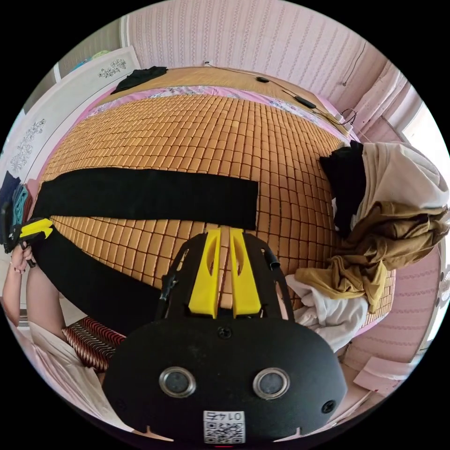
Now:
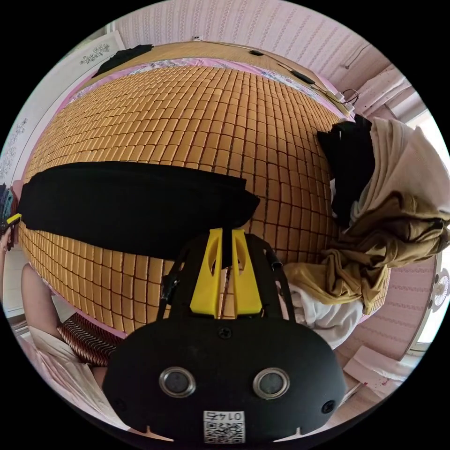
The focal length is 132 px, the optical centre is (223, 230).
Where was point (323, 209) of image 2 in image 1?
[327, 224]
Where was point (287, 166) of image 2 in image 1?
[295, 189]
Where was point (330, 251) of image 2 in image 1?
[334, 257]
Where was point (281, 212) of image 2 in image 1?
[292, 227]
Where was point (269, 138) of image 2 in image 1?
[280, 166]
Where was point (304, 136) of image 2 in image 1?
[309, 162]
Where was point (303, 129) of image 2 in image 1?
[307, 155]
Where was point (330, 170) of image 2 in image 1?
[331, 190]
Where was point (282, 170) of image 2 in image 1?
[292, 193]
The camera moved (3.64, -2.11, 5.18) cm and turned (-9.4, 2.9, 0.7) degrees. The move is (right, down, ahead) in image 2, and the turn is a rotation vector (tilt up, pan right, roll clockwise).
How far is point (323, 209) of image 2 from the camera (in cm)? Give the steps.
In image 1: (327, 224)
Lens distortion: too large to triangulate
Depth by eye ≈ 26.3 cm
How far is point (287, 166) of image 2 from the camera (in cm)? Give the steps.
In image 1: (295, 189)
Lens distortion: too large to triangulate
Depth by eye ≈ 26.5 cm
